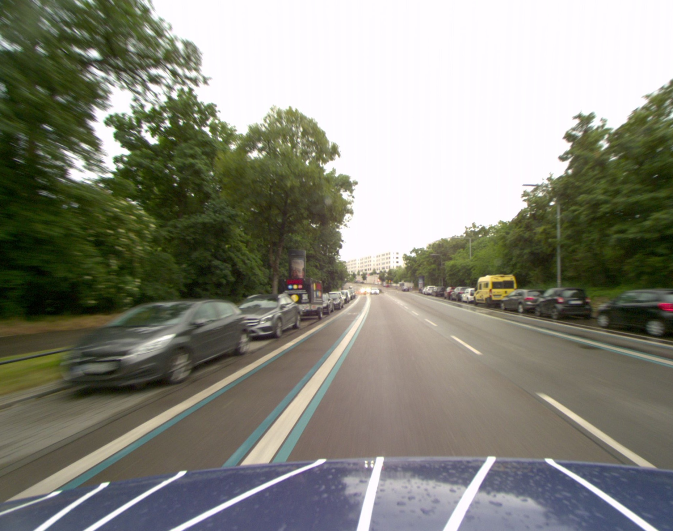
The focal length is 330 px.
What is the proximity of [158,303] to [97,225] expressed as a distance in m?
8.26

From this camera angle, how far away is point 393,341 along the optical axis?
970 cm

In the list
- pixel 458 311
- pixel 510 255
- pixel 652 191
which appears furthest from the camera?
pixel 510 255

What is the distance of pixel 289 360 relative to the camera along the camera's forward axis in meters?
8.06

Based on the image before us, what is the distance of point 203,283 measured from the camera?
83.4 ft

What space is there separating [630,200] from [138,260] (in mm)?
22286

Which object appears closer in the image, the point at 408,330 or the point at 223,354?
the point at 223,354

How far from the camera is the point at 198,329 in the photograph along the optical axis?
6.63m

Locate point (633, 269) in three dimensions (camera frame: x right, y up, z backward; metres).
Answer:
(14.19, -0.14, -13.89)

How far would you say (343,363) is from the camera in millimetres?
7486

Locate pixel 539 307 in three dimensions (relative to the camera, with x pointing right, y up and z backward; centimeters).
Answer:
(1077, -218, -1588)

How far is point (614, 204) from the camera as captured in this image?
13.5 meters

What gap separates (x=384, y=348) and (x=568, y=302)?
35.0ft

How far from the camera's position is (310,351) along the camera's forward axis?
9.21 metres

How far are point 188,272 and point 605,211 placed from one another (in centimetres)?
2444

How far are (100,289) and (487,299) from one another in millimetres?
23203

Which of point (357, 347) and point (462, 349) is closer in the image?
point (462, 349)

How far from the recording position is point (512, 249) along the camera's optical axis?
1181 inches

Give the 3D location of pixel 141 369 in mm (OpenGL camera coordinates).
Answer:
(-2945, -1631, -5438)

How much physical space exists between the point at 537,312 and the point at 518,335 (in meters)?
7.91

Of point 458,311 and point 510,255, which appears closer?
point 458,311

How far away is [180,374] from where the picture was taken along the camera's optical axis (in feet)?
19.9

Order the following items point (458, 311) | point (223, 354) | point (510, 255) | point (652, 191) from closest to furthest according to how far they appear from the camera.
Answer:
point (223, 354)
point (652, 191)
point (458, 311)
point (510, 255)
